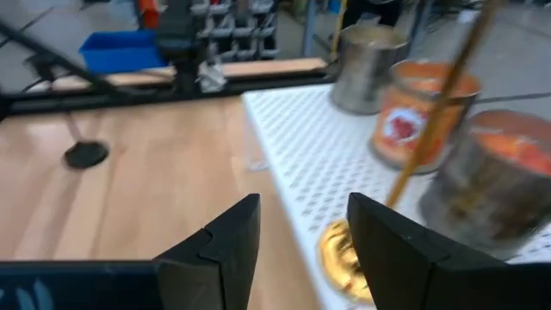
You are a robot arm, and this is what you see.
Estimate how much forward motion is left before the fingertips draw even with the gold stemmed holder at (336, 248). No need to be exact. about 7 centimeters
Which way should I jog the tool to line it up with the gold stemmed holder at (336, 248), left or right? right
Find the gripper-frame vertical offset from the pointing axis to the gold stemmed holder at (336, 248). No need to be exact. down 8 centimeters
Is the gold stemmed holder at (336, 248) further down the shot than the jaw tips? yes
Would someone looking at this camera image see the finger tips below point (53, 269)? no
